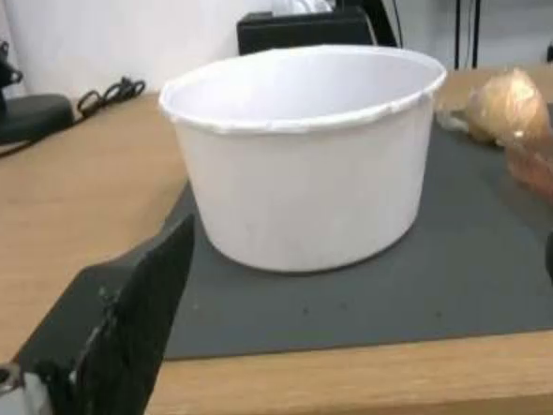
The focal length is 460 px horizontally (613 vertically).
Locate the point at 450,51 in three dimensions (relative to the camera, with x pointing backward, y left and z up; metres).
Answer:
(-2.978, -1.166, 0.783)

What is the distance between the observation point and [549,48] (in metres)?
2.927

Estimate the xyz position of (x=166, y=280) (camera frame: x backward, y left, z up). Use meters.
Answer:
(-0.112, 0.026, -0.013)

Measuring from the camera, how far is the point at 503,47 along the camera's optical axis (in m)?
2.964

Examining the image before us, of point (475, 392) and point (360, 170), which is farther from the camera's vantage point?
point (360, 170)

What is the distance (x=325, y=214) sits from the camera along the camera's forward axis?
0.303 metres

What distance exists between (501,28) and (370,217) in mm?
3115

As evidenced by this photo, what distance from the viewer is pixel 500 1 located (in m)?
2.876

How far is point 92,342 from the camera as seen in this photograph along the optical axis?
83 millimetres

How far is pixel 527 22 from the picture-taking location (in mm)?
2897

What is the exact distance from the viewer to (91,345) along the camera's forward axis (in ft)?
0.272

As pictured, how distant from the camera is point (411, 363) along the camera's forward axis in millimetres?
248

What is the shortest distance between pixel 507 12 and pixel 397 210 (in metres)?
3.091

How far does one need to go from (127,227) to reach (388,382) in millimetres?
276

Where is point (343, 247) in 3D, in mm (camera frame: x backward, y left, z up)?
(-318, -48, -21)

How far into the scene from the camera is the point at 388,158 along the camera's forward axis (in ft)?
0.989

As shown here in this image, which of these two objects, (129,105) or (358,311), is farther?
(129,105)

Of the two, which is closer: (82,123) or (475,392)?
(475,392)

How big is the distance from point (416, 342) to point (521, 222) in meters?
0.154

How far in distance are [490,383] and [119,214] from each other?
13.81 inches

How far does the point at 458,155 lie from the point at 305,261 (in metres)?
0.238

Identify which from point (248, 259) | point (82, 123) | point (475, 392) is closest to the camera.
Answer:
point (475, 392)

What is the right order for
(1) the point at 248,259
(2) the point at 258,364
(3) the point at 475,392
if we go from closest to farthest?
(3) the point at 475,392 < (2) the point at 258,364 < (1) the point at 248,259
